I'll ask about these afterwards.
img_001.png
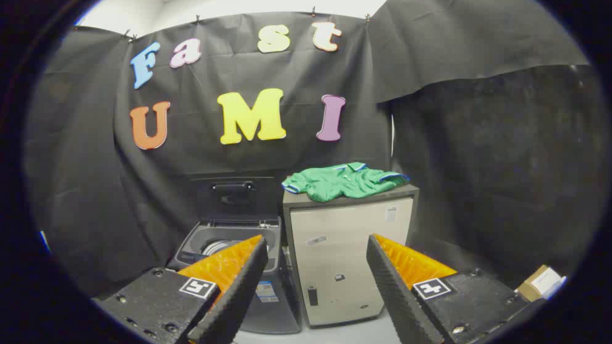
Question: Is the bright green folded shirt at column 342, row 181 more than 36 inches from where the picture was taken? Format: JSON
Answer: {"result": false}

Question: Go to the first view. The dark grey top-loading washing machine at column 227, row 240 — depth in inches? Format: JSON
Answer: {"result_in": 31.7}

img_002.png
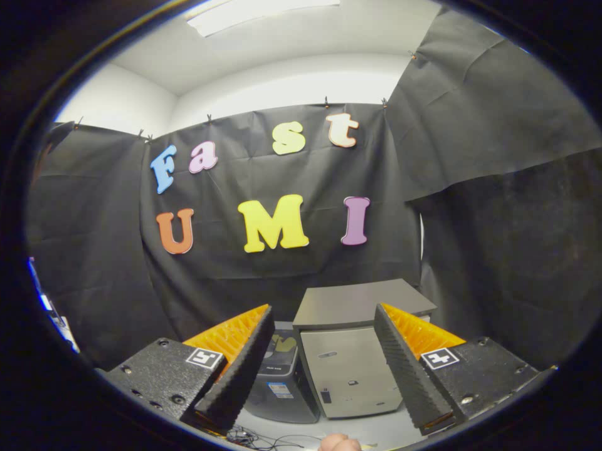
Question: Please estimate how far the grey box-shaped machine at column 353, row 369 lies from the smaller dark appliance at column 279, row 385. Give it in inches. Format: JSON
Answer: {"result_in": 10.0}

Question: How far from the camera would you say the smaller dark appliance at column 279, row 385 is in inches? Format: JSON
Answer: {"result_in": 17.1}

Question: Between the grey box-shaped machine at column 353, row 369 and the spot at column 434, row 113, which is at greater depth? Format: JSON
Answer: {"result": "spot at column 434, row 113"}

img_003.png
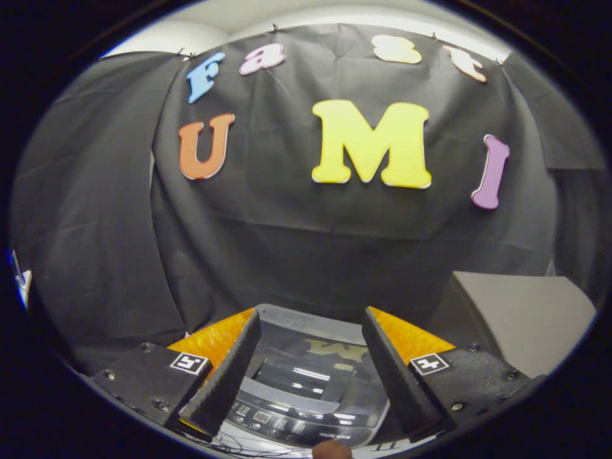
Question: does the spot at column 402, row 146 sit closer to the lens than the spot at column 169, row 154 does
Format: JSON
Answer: {"result": true}

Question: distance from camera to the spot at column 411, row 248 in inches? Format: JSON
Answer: {"result_in": 18.5}

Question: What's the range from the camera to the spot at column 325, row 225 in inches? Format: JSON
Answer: {"result_in": 20.3}

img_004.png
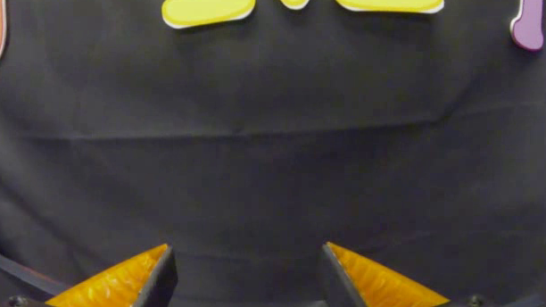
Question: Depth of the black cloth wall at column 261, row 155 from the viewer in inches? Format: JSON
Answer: {"result_in": 15.8}

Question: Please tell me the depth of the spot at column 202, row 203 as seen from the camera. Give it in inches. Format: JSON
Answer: {"result_in": 17.3}

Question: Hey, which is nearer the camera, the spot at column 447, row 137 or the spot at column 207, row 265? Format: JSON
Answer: {"result": "spot at column 447, row 137"}

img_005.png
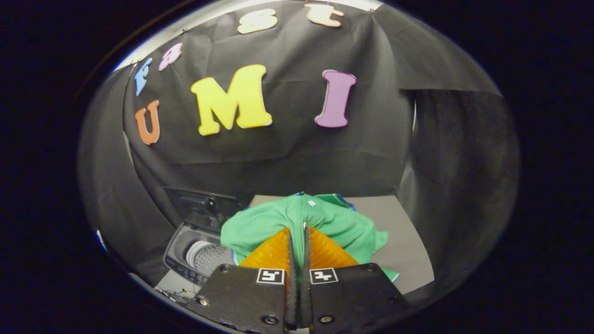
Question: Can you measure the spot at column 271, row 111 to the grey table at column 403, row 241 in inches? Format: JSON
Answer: {"result_in": 28.8}

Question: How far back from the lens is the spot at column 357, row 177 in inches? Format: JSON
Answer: {"result_in": 30.3}

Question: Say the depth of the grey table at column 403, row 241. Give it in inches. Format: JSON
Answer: {"result_in": 13.0}

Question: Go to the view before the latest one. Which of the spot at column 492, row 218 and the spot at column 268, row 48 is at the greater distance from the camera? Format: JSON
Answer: {"result": "spot at column 492, row 218"}

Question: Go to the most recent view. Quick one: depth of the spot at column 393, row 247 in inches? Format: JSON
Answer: {"result_in": 12.5}

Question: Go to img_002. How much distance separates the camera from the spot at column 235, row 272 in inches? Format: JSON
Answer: {"result_in": 39.8}

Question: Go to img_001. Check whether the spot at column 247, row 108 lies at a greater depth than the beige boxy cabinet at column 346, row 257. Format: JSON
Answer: {"result": true}

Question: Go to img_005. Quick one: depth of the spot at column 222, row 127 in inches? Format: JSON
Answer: {"result_in": 24.0}

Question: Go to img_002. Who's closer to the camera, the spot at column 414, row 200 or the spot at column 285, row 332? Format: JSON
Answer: {"result": "spot at column 285, row 332"}

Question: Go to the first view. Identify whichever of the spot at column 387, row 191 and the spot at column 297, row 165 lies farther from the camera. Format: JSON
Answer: {"result": "spot at column 297, row 165"}

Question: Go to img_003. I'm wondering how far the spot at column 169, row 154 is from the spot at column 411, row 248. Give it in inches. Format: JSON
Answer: {"result_in": 34.0}

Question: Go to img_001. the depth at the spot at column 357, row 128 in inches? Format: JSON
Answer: {"result_in": 45.1}

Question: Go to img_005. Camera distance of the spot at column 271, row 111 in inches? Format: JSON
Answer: {"result_in": 23.1}

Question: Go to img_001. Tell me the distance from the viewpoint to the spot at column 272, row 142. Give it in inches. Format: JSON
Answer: {"result_in": 43.1}

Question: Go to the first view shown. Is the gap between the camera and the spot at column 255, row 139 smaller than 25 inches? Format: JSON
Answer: {"result": false}

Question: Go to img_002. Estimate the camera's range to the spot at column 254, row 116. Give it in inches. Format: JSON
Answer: {"result_in": 40.3}

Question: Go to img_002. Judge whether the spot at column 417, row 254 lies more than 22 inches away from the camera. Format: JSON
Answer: {"result": true}

